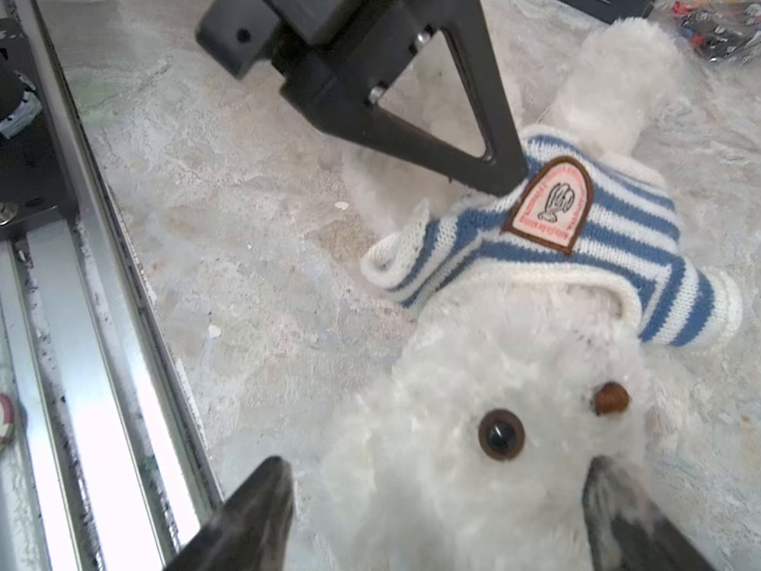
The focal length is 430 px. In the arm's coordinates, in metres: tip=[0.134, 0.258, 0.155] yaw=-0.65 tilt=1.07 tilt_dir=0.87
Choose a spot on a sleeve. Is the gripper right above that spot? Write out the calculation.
Sleeve: pixel (392, 255)
Spot straight below the gripper: (396, 524)
Offset right in the picture ≈ -0.009 m
Offset up in the picture ≈ 0.086 m
Picture right, in the arm's axes = (cos(yaw), sin(yaw)) = (cos(-0.65), sin(-0.65)) = (0.796, -0.605)
Picture up, in the arm's axes = (-sin(yaw), cos(yaw)) = (0.605, 0.796)
Move = offset right × picture right + offset up × picture up = -0.009 × (0.796, -0.605) + 0.086 × (0.605, 0.796) = (0.045, 0.074) m
Target = tip + move = (0.134, 0.258) + (0.045, 0.074) = (0.179, 0.332) m
Distance to move = √(0.045² + 0.074²) = 0.087 m
Lined up (within 0.02 m)? 0.087 ≥ 0.02, so no
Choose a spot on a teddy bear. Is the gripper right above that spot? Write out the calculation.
Teddy bear: pixel (456, 399)
Spot straight below the gripper: (396, 524)
Offset right in the picture ≈ 0.015 m
Offset up in the picture ≈ 0.029 m
Picture right, in the arm's axes = (cos(yaw), sin(yaw)) = (cos(-0.65), sin(-0.65)) = (0.796, -0.605)
Picture up, in the arm's axes = (-sin(yaw), cos(yaw)) = (0.605, 0.796)
Move = offset right × picture right + offset up × picture up = 0.015 × (0.796, -0.605) + 0.029 × (0.605, 0.796) = (0.029, 0.014) m
Target = tip + move = (0.134, 0.258) + (0.029, 0.014) = (0.163, 0.272) m
Distance to move = √(0.029² + 0.014²) = 0.032 m
Lined up (within 0.02 m)? 0.032 ≥ 0.02, so no
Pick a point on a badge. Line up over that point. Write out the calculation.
Badge: pixel (552, 207)
Spot straight below the gripper: (396, 524)
Offset right in the picture ≈ 0.054 m
Offset up in the picture ≈ 0.095 m
Picture right, in the arm's axes = (cos(yaw), sin(yaw)) = (cos(-0.65), sin(-0.65)) = (0.796, -0.605)
Picture up, in the arm's axes = (-sin(yaw), cos(yaw)) = (0.605, 0.796)
Move = offset right × picture right + offset up × picture up = 0.054 × (0.796, -0.605) + 0.095 × (0.605, 0.796) = (0.100, 0.043) m
Target = tip + move = (0.134, 0.258) + (0.100, 0.043) = (0.234, 0.301) m
Distance to move = √(0.100² + 0.043²) = 0.109 m
Lined up already (within 0.02 m)? 0.109 ≥ 0.02, so no
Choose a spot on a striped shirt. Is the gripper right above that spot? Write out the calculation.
Striped shirt: pixel (629, 236)
Spot straight below the gripper: (396, 524)
Offset right in the picture ≈ 0.095 m
Offset up in the picture ≈ 0.096 m
Picture right, in the arm's axes = (cos(yaw), sin(yaw)) = (cos(-0.65), sin(-0.65)) = (0.796, -0.605)
Picture up, in the arm's axes = (-sin(yaw), cos(yaw)) = (0.605, 0.796)
Move = offset right × picture right + offset up × picture up = 0.095 × (0.796, -0.605) + 0.096 × (0.605, 0.796) = (0.134, 0.019) m
Target = tip + move = (0.134, 0.258) + (0.134, 0.019) = (0.268, 0.277) m
Distance to move = √(0.134² + 0.019²) = 0.135 m
Lined up (within 0.02 m)? 0.135 ≥ 0.02, so no
